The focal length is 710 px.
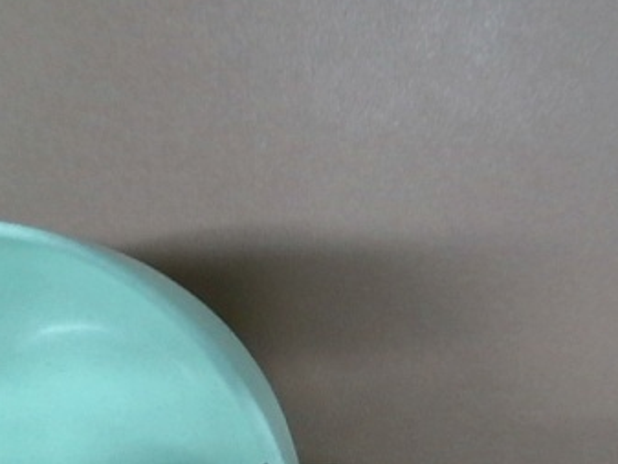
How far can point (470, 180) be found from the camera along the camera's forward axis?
18.3cm

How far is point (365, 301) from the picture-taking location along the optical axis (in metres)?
0.187

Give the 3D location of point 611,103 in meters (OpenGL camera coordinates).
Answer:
(0.078, 0.033, -0.179)

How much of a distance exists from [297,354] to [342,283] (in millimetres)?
23

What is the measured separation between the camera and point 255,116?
18.4 centimetres

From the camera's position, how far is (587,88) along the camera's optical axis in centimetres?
17.9

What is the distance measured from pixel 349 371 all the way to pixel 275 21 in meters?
0.093

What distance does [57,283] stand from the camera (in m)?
0.171

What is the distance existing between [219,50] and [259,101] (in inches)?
0.64

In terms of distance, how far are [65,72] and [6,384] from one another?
0.081 metres

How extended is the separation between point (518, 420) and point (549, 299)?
0.034 meters

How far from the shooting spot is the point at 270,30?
0.596 feet

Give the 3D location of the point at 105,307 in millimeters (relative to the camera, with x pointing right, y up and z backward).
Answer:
(-49, -18, -175)

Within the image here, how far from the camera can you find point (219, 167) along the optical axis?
185 mm

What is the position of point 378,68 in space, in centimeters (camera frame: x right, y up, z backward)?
(1.8, 4.2, -18.1)

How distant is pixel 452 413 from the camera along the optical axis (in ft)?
0.618

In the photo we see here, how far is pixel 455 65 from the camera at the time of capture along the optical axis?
18.0cm

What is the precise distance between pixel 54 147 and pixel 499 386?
0.435ft
